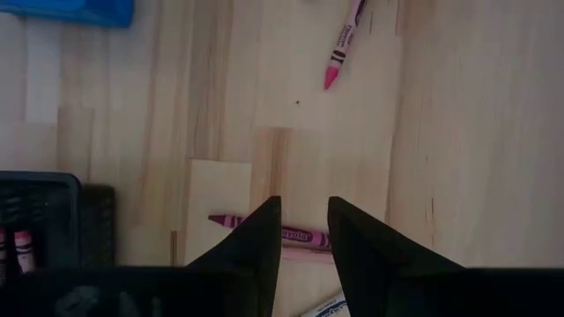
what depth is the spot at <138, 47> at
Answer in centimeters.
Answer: Its depth is about 19.2cm.
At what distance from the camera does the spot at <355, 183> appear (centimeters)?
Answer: I'd say 19.2cm.
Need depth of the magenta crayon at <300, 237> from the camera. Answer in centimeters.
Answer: I'd estimate 19.1cm.
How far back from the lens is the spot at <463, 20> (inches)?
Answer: The spot at <463, 20> sits about 7.2in away.
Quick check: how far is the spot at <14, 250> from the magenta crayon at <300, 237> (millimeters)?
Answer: It's about 201mm.
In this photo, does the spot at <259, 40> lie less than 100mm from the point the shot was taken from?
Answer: no
